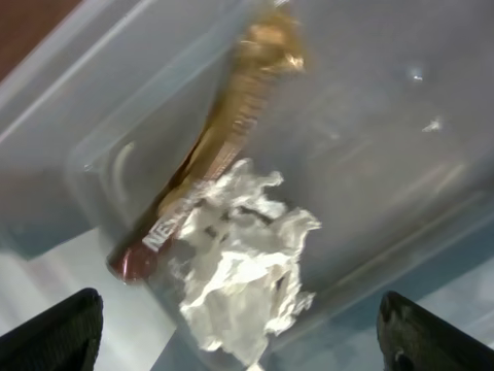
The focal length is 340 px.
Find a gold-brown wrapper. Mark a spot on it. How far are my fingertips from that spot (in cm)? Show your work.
Where the fingertips would meet: at (237, 307), depth ≈ 9.5 cm
Gold-brown wrapper: at (269, 57), depth ≈ 19.0 cm
Forward = object depth − fingertip depth = 19.0 − 9.5 = 9.5 cm
Right of the fingertips ≈ 1.8 cm
Down from the fingertips ≈ -10.8 cm
Distance = √(forward² + right² + down²) = √(9.5² + 1.8² + (-10.8)²) = 14.5 cm
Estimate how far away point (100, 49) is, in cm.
16.4
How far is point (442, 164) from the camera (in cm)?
19.9
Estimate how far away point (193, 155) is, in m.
0.19
